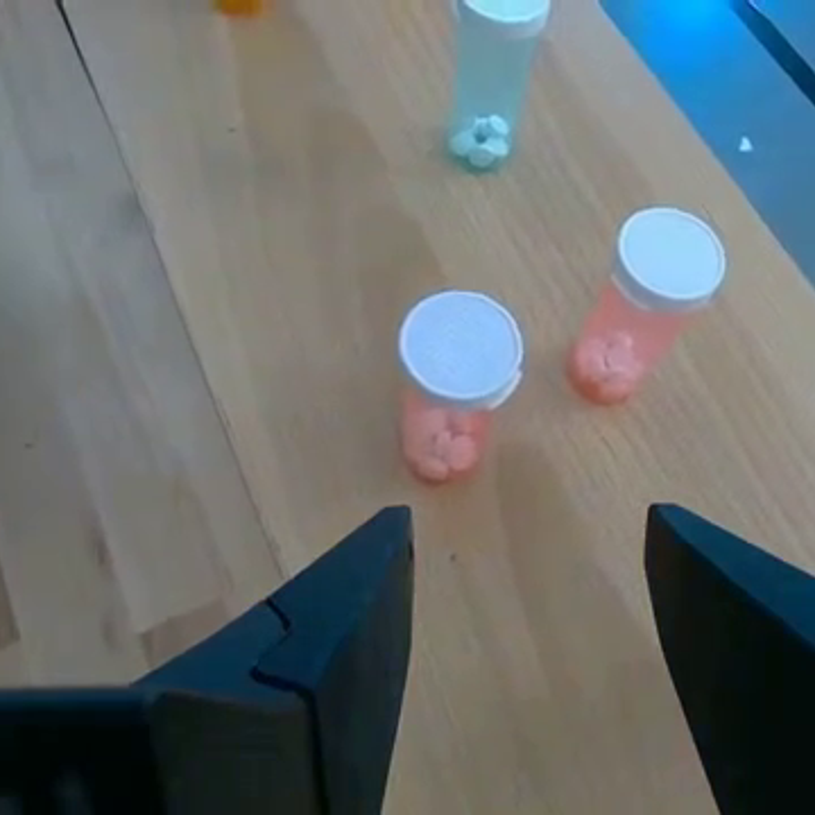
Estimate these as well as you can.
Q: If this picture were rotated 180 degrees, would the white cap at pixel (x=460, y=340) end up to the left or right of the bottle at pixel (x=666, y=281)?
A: right
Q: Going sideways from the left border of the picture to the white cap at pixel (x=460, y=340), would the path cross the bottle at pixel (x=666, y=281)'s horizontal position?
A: no
